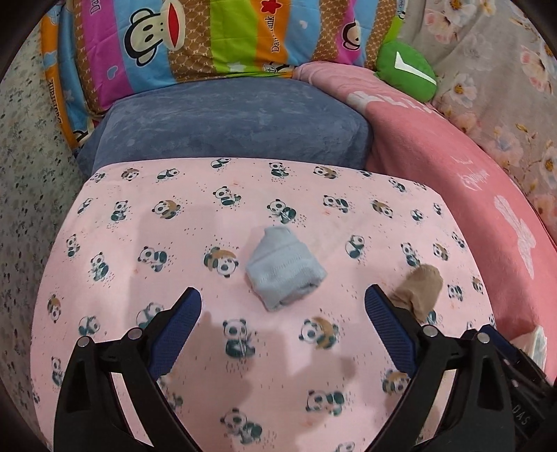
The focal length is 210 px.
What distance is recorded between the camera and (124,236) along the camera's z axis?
0.656 ft

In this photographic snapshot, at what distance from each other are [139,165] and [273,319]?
0.303m

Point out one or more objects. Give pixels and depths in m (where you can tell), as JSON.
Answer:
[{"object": "striped monkey-print quilt", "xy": [216, 38]}, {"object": "blue cushion", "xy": [229, 121], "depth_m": 0.383}, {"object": "panda-print pink cloth", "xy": [139, 216], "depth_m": 0.219}]

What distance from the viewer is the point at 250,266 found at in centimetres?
17.3

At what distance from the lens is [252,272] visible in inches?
6.75

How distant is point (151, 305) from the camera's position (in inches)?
6.41

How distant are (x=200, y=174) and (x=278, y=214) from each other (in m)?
0.126

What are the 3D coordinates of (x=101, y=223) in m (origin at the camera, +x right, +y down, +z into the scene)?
(-0.234, -0.005, 0.203)

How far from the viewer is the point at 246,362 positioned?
0.150 m

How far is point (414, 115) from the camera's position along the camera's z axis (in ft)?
1.706

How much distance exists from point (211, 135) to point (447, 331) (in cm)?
48.2

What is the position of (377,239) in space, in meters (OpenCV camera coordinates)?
(0.117, 0.014, 0.249)

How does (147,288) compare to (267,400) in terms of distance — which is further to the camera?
(147,288)

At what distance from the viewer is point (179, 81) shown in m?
0.505

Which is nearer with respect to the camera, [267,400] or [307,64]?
[267,400]

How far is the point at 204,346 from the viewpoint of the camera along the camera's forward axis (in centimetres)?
15.2

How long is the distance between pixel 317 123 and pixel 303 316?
449 mm

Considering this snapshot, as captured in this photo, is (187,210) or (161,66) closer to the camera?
(187,210)
